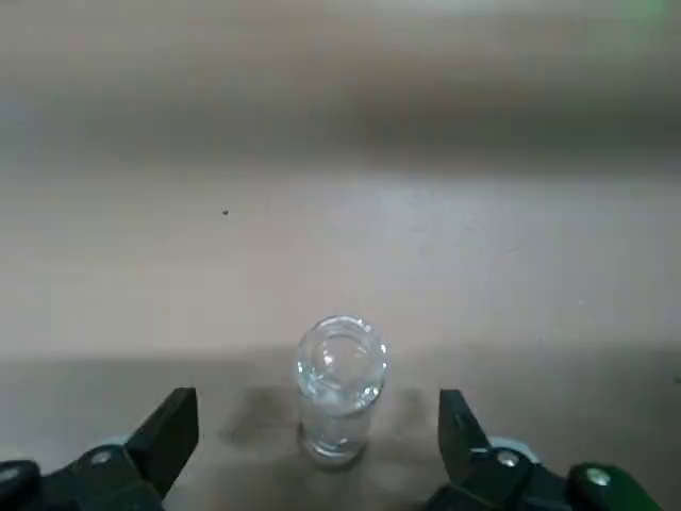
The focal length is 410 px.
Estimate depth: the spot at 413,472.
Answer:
roughly 15.5 centimeters
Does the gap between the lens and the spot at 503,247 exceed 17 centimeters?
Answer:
yes
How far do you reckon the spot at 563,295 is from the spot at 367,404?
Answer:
roughly 12.2 centimeters
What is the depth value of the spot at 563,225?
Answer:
roughly 22.7 centimeters
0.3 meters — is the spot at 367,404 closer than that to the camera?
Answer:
yes
